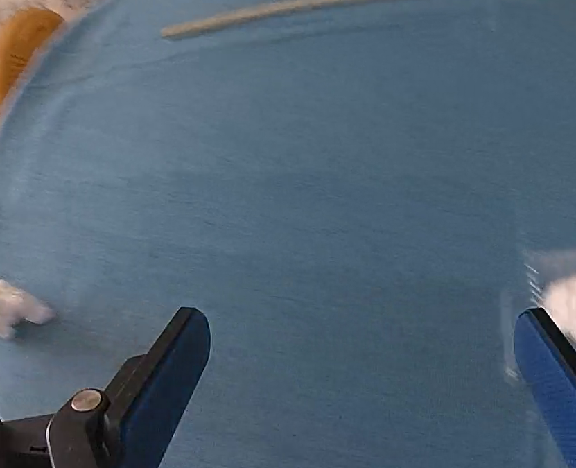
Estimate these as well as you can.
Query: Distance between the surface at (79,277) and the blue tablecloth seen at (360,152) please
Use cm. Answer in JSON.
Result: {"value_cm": 18.9}
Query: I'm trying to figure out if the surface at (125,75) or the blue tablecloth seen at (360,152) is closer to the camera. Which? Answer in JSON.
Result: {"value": "blue tablecloth seen at (360,152)"}
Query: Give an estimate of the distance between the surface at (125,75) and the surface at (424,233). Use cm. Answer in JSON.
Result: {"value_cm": 27.6}
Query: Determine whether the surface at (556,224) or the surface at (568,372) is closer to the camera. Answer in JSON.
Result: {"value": "surface at (568,372)"}
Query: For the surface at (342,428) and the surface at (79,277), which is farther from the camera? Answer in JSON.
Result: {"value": "surface at (79,277)"}
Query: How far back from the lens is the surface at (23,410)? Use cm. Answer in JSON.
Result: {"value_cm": 19.6}
